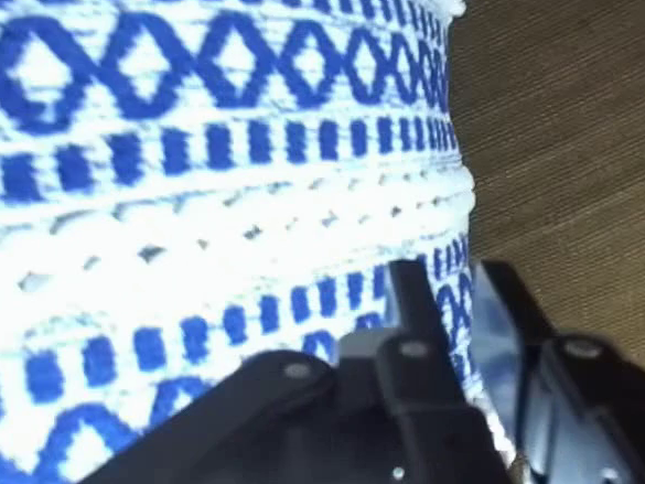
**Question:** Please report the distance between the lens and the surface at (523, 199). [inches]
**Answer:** Roughly 24 inches.

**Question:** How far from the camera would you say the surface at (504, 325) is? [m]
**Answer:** Roughly 0.15 meters.

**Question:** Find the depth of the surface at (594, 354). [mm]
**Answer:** Roughly 128 millimeters.

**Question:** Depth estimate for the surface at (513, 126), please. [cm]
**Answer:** Roughly 61 centimeters.

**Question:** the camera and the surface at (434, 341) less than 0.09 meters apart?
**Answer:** No.

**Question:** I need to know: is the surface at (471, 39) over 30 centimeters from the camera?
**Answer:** Yes.

